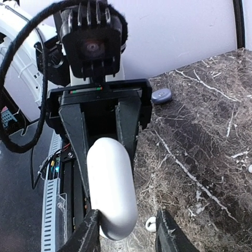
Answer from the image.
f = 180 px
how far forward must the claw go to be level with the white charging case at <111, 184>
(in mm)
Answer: approx. 20 millimetres
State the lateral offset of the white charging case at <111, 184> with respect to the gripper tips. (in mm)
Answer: 10 millimetres left
